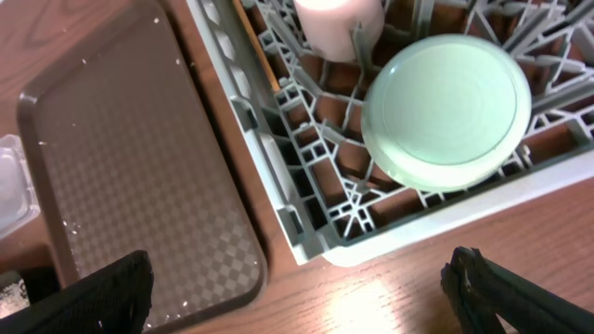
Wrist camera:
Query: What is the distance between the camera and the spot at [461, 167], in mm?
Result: It's about 201 millimetres away.
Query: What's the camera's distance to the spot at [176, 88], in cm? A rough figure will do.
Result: Approximately 38 centimetres.
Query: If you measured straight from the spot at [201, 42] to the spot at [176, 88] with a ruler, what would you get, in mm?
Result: Looks like 65 millimetres.
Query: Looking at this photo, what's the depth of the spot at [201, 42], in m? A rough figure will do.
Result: Looks like 0.37 metres.
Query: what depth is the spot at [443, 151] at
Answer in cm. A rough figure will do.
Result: The depth is 20 centimetres.
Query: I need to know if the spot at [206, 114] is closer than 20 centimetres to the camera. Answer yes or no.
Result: no
